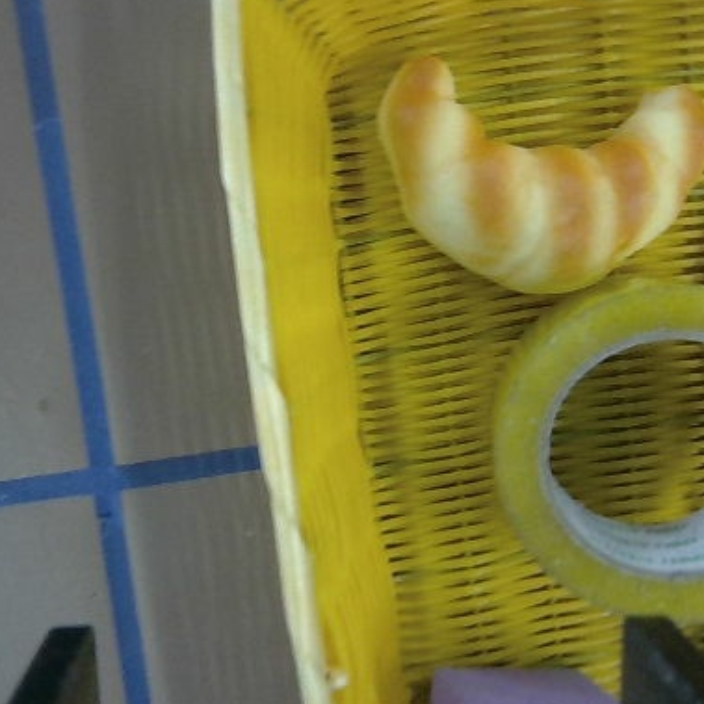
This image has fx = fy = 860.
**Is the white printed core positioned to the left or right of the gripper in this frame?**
right

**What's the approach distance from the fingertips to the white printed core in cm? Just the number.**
13.3

